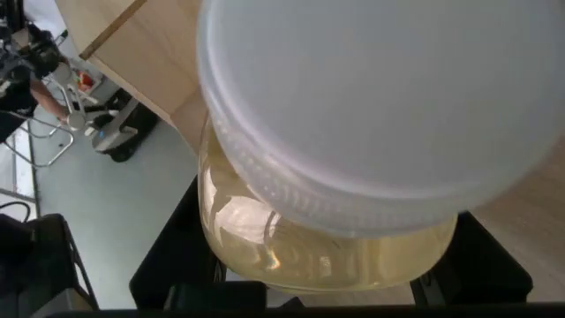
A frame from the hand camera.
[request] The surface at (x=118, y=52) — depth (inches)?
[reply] about 26.3 inches
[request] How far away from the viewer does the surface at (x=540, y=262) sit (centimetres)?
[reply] about 32.1 centimetres
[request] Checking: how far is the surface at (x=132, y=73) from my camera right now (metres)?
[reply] about 0.709 metres
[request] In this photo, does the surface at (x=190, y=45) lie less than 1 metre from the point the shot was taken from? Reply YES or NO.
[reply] YES
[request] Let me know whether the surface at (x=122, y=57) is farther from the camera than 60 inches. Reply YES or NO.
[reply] NO
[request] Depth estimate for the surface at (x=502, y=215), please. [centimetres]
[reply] about 35.9 centimetres
